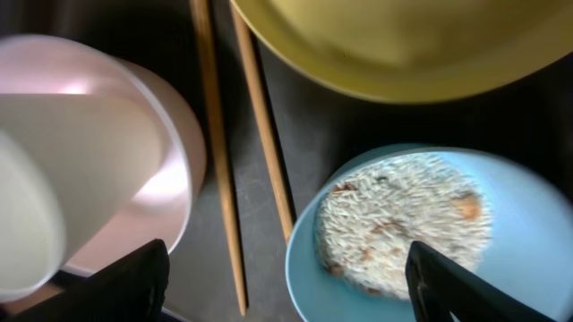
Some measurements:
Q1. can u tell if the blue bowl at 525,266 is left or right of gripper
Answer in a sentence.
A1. The lateral correction needed for the blue bowl at 525,266 is to the right.

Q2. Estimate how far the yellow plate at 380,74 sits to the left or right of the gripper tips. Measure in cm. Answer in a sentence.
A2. The sideways correction needed to align the end effector with the yellow plate at 380,74 is 4.8 cm to the right.

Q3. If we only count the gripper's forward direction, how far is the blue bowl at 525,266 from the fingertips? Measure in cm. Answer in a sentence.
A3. Counting only the direction the gripper points, the blue bowl at 525,266 is ahead of the jaw tips by 4.1 cm.

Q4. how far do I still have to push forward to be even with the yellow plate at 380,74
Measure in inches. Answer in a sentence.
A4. Along the gripper's pointing direction, the yellow plate at 380,74 lies ahead of the fingertips by 3.0 in.

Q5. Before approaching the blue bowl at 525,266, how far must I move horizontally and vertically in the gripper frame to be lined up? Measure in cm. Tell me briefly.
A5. Go 12.4 cm to the right and 4.0 cm down.

